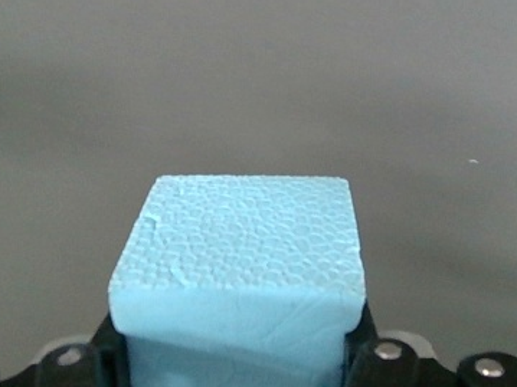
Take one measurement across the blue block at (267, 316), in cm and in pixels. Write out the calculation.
True span ≈ 5.4 cm
Endpoints: (113, 316), (359, 316)
Span in the image = 359 - 113 = 246 px
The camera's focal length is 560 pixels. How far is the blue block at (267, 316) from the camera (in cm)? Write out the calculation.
Distance = focal length * true span / span in the image = 560 * 5.4 / 246 = 12.3 cm
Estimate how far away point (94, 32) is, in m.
0.389
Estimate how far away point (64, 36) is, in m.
0.390
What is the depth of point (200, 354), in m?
0.123
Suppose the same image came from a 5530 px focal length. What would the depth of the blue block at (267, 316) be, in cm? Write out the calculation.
Distance = focal length * true span / span in the image = 5530 * 5.4 / 246 = 121.4 cm
